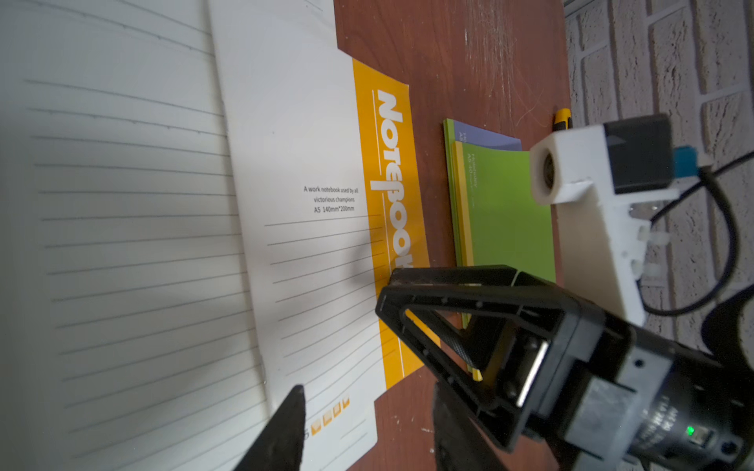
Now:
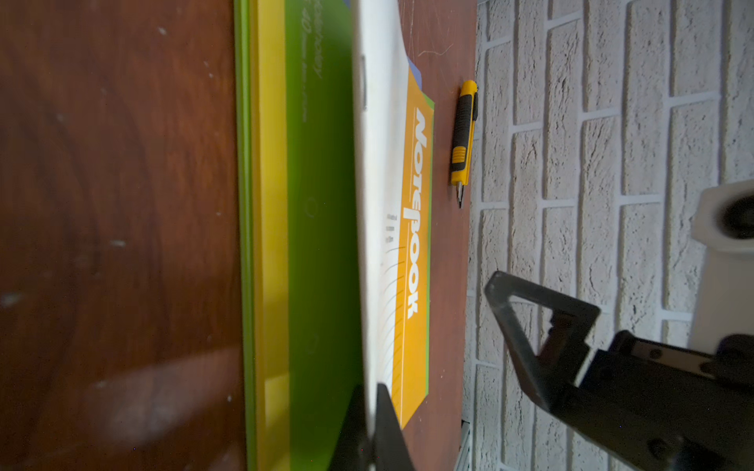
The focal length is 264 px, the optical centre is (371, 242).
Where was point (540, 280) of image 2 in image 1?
[667, 263]
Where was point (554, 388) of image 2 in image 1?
moved
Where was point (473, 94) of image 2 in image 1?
[567, 119]
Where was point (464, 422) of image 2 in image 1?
hidden
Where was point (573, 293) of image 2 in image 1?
[710, 273]
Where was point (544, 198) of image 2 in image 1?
hidden
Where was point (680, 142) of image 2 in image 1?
out of view
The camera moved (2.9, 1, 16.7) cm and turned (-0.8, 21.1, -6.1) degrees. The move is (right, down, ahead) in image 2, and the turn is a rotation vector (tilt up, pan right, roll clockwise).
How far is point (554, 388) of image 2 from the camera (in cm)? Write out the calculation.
Same point in image 1: it moved, so can't triangulate
Estimated depth ≈ 15.6 cm
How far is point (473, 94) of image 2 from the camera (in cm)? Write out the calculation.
Same point in image 1: (567, 119)
Lens distortion: small, but non-square pixels can throw off triangulation
Estimated depth ≈ 32.0 cm
